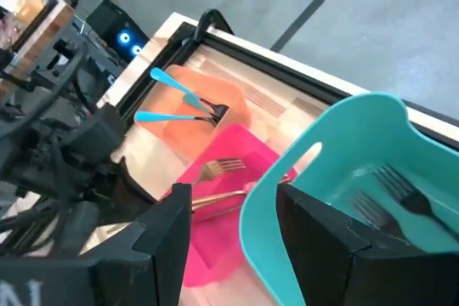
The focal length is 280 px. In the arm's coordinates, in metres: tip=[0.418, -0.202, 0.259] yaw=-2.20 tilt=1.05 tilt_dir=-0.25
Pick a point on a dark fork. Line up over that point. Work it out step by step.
Dark fork: at (401, 190)
Spot straight below the gripper: (352, 280)
Error right in the picture ≈ 0.071 m
Error up in the picture ≈ 0.081 m
Picture right, in the arm's axes = (cos(yaw), sin(yaw)) = (cos(-2.20), sin(-2.20)) = (-0.589, -0.808)
Picture up, in the arm's axes = (-sin(yaw), cos(yaw)) = (0.808, -0.589)
Move = error right × picture right + error up × picture up = 0.071 × (-0.589, -0.808) + 0.081 × (0.808, -0.589) = (0.024, -0.105) m
Target = tip + move = (0.418, -0.202) + (0.024, -0.105) = (0.442, -0.307) m
Distance to move = √(0.024² + (-0.105)²) = 0.108 m
Lined up to begin with (within 0.02 m)? 0.108 ≥ 0.02, so no
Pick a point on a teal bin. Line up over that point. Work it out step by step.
Teal bin: at (367, 136)
Spot straight below the gripper: (352, 280)
Error right in the picture ≈ 0.055 m
Error up in the picture ≈ 0.119 m
Picture right, in the arm's axes = (cos(yaw), sin(yaw)) = (cos(-2.20), sin(-2.20)) = (-0.589, -0.808)
Picture up, in the arm's axes = (-sin(yaw), cos(yaw)) = (0.808, -0.589)
Move = error right × picture right + error up × picture up = 0.055 × (-0.589, -0.808) + 0.119 × (0.808, -0.589) = (0.064, -0.115) m
Target = tip + move = (0.418, -0.202) + (0.064, -0.115) = (0.482, -0.317) m
Distance to move = √(0.064² + (-0.115)²) = 0.132 m
Lined up to begin with (within 0.02 m)? 0.132 ≥ 0.02, so no
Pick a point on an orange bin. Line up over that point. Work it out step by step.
Orange bin: at (186, 135)
Spot straight below the gripper: (352, 280)
Error right in the picture ≈ -0.217 m
Error up in the picture ≈ 0.255 m
Picture right, in the arm's axes = (cos(yaw), sin(yaw)) = (cos(-2.20), sin(-2.20)) = (-0.589, -0.808)
Picture up, in the arm's axes = (-sin(yaw), cos(yaw)) = (0.808, -0.589)
Move = error right × picture right + error up × picture up = -0.217 × (-0.589, -0.808) + 0.255 × (0.808, -0.589) = (0.334, 0.025) m
Target = tip + move = (0.418, -0.202) + (0.334, 0.025) = (0.752, -0.177) m
Distance to move = √(0.334² + 0.025²) = 0.335 m
Lined up to begin with (within 0.02 m)? 0.335 ≥ 0.02, so no
